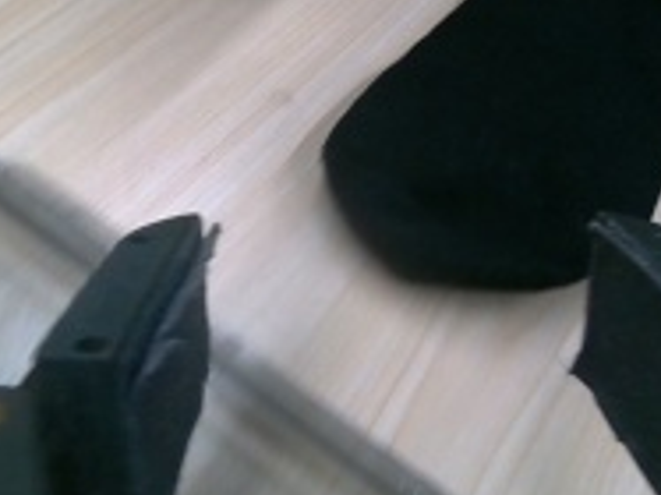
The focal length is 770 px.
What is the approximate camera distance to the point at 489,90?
20.8 cm

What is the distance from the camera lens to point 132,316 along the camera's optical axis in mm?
76

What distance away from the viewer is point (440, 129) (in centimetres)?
19.3

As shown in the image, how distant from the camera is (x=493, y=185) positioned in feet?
0.615

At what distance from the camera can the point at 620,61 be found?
0.231 meters

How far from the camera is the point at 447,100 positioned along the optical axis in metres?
0.200

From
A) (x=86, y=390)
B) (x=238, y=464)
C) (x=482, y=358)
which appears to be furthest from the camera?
(x=482, y=358)

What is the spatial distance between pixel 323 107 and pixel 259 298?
0.196ft

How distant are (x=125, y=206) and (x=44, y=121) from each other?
0.029m

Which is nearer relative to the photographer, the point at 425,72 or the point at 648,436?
the point at 648,436

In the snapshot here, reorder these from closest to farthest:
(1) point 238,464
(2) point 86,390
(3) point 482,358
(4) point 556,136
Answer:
(2) point 86,390 → (1) point 238,464 → (3) point 482,358 → (4) point 556,136

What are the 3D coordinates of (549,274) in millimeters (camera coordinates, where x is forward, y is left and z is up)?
(178, -51, -6)

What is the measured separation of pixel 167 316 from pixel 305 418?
7.6 centimetres

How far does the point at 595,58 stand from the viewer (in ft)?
0.749

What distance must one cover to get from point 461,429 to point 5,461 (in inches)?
4.55

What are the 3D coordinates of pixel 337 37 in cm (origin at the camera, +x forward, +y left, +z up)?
(21.6, -0.2, 6.0)

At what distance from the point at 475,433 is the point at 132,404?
0.106 meters

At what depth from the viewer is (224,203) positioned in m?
0.177

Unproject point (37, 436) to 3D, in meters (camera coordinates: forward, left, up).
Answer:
(0.066, 0.025, -0.016)

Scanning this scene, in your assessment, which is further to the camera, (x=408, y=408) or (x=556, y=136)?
(x=556, y=136)

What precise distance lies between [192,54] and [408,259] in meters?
0.079

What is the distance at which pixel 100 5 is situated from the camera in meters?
0.200
